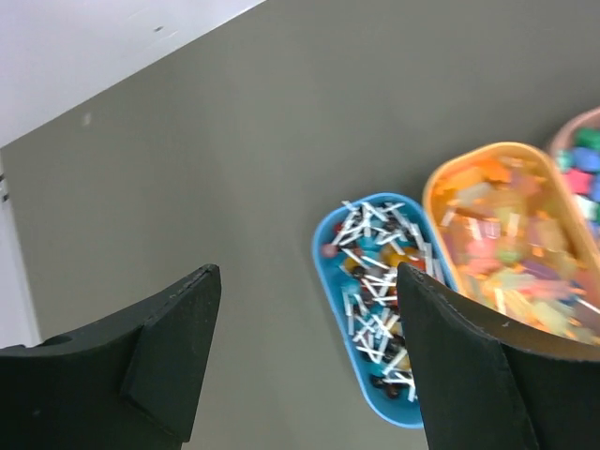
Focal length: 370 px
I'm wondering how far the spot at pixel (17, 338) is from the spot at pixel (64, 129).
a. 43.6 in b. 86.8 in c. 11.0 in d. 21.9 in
c
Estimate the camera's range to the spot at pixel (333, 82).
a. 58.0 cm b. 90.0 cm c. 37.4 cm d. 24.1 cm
c
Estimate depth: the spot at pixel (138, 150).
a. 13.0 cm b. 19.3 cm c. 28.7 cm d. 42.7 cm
d
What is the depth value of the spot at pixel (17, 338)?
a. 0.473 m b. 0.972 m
a
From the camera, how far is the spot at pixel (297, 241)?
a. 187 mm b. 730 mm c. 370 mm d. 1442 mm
c
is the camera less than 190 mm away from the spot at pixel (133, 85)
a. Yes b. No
b
